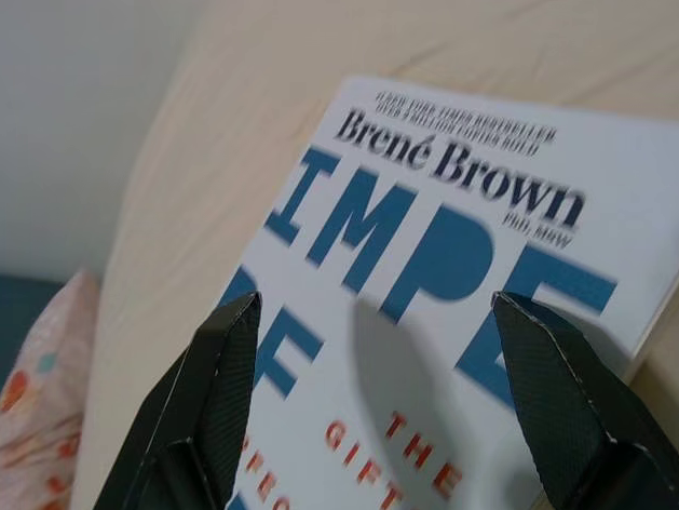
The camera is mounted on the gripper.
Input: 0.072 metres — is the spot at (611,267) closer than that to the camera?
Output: No
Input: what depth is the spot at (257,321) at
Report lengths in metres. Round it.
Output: Around 0.11 metres
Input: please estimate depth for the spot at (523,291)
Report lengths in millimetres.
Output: Around 112 millimetres
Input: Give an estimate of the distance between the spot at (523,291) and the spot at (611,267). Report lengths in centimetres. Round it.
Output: Around 2 centimetres
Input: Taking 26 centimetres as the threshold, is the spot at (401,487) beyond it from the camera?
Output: No
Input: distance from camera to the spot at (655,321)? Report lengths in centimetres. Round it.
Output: Around 9 centimetres
